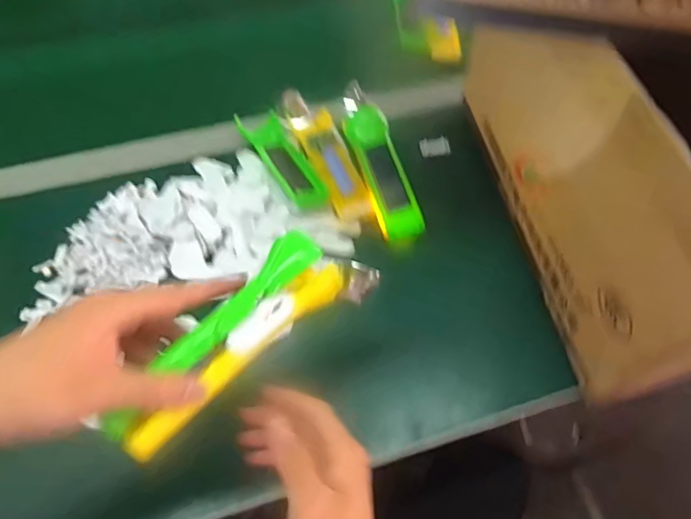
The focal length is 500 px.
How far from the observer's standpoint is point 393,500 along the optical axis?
704 mm

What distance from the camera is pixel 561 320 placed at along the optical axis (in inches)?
18.93

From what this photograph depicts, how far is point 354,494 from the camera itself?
341mm

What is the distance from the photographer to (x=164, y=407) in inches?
11.51

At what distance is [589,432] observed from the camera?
3.013 feet

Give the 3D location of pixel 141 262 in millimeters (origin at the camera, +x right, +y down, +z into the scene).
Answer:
(-212, 3, 542)

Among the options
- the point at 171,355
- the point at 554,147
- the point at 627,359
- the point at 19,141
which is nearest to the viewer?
the point at 171,355

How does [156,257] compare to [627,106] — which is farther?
[156,257]

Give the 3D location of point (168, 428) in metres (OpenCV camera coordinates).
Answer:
(-0.104, 0.100, 0.305)

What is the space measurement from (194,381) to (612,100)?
335 mm

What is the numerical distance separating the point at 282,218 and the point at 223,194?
76mm

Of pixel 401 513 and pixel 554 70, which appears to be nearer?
pixel 554 70

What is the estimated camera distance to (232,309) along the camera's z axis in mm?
315

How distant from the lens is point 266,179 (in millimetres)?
581

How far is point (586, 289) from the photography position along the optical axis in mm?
428

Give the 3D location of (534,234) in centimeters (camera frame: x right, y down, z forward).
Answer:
(19.8, -2.6, 50.9)

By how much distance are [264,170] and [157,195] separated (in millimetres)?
126

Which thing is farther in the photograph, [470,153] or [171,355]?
[470,153]

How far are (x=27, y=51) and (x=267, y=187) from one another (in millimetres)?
726

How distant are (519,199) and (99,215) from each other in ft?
1.52

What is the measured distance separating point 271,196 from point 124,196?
16.9 centimetres

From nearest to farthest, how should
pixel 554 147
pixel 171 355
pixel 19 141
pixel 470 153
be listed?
pixel 171 355, pixel 554 147, pixel 470 153, pixel 19 141

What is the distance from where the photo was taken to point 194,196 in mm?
579
